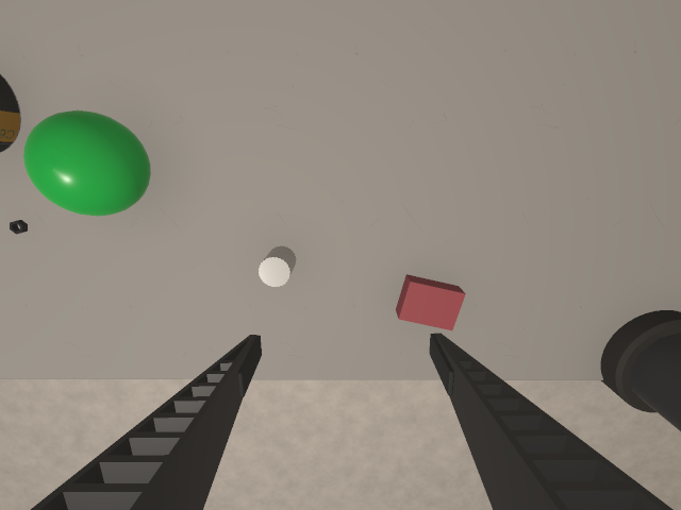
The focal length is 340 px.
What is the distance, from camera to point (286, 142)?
0.817 feet

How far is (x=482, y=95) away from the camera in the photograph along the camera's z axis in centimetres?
23.9

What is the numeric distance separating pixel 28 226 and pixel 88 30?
0.515ft

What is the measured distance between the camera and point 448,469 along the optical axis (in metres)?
1.304

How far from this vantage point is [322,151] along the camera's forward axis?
25.0 cm

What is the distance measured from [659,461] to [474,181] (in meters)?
1.740

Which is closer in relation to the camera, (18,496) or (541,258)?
(541,258)

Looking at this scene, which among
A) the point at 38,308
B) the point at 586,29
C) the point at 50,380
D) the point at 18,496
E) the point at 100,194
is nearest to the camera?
the point at 100,194

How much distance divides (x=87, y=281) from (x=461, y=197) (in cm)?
31.2

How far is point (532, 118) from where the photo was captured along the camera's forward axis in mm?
243

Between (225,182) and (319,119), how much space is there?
0.086 metres

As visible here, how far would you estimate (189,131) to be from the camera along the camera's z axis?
0.247 meters

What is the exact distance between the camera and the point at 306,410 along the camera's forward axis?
4.048ft

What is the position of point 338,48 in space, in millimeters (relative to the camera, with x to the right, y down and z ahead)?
(-1, -142, 232)

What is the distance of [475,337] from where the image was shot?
292mm

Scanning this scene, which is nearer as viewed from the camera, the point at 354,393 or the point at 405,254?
the point at 405,254

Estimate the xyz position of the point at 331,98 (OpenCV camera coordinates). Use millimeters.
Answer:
(-6, -112, 240)
